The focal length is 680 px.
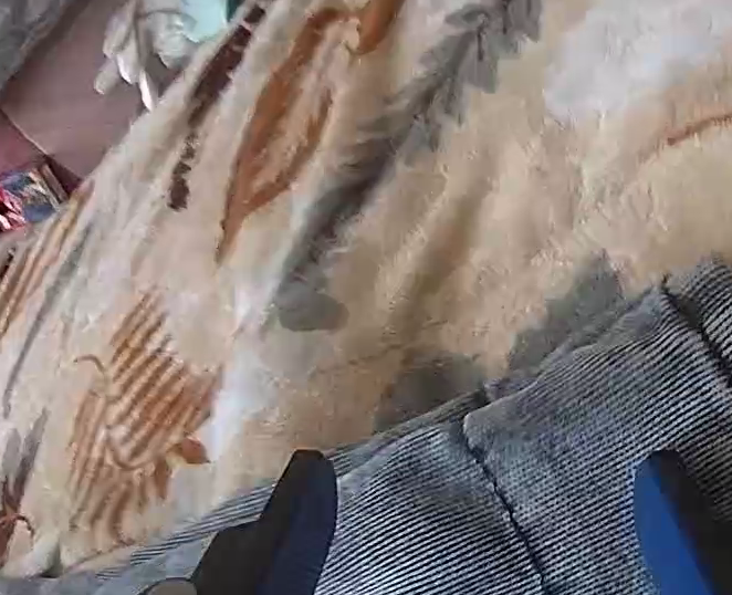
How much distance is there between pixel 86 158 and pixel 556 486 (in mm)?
641

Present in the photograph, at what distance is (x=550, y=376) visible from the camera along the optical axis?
136mm

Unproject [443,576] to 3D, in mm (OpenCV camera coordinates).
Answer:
(15, 58, 133)

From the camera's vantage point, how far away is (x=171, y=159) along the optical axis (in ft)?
1.420

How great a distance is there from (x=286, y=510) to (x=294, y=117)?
27.1cm

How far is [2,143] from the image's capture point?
2.091 feet

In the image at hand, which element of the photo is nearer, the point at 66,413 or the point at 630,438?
the point at 630,438

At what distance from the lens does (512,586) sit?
0.123 metres

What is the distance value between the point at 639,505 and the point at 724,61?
0.131m

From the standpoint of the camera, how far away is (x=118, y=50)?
559 millimetres

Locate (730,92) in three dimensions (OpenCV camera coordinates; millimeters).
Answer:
(97, -56, 158)

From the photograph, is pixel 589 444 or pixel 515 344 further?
pixel 515 344

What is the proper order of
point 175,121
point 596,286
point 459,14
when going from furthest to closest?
1. point 175,121
2. point 459,14
3. point 596,286

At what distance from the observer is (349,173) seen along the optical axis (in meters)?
0.262

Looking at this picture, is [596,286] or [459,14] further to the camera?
[459,14]

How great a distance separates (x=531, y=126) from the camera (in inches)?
8.39

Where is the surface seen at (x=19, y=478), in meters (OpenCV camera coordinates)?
(-0.228, 0.114, 0.388)

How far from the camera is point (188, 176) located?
1.313 ft

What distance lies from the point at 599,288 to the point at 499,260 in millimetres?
37

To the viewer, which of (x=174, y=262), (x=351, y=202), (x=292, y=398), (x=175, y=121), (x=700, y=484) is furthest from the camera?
(x=175, y=121)

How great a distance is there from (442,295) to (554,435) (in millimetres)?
76

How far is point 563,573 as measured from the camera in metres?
0.118

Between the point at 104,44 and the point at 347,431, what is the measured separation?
1.728 ft
